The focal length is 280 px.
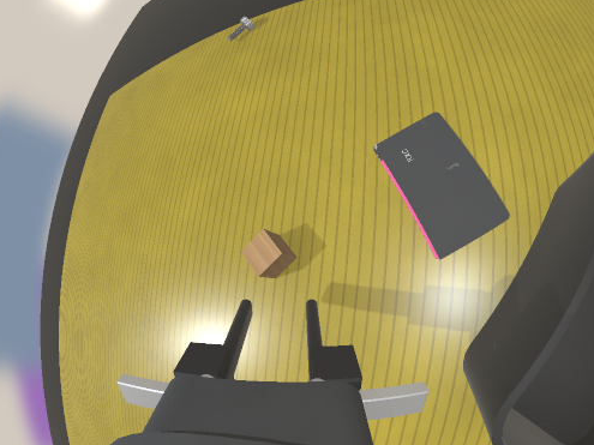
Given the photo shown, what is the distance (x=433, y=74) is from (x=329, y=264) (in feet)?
0.52

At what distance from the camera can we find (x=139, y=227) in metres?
0.28

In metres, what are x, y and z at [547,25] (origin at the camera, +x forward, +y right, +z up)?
(0.131, 0.216, 0.172)

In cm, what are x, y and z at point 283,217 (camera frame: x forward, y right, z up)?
(20.0, -0.9, 0.3)

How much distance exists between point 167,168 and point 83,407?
401 millimetres

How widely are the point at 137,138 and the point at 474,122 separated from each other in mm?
382

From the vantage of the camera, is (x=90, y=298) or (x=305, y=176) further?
(x=90, y=298)

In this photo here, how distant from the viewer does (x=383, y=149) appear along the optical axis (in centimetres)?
17.7

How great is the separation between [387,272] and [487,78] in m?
0.16

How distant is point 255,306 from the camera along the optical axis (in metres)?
0.19

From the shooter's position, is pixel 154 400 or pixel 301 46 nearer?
pixel 154 400

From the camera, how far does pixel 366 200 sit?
176 millimetres

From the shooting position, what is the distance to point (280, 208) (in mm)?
203

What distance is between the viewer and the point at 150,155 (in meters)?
0.30

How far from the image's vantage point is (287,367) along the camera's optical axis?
17.2 cm

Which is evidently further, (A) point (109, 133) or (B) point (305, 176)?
(A) point (109, 133)

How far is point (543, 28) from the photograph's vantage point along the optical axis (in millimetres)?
134
